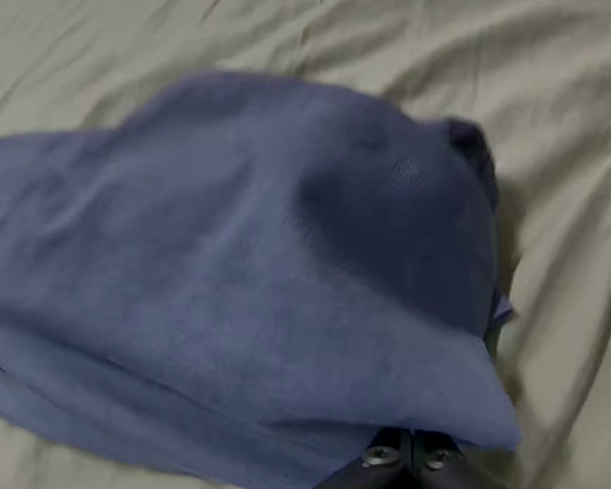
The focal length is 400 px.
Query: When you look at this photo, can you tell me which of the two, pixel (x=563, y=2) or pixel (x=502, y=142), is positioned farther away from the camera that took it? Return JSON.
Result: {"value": "pixel (x=563, y=2)"}
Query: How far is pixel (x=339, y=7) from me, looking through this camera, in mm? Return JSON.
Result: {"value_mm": 235}
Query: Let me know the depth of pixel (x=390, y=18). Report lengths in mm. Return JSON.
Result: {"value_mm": 223}
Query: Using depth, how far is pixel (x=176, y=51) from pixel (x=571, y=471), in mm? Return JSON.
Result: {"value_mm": 311}
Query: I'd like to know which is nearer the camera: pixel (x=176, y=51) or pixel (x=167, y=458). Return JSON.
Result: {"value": "pixel (x=167, y=458)"}
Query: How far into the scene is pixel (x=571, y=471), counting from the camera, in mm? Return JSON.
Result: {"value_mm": 107}
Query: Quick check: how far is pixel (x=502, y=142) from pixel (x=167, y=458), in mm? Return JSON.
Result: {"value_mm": 201}
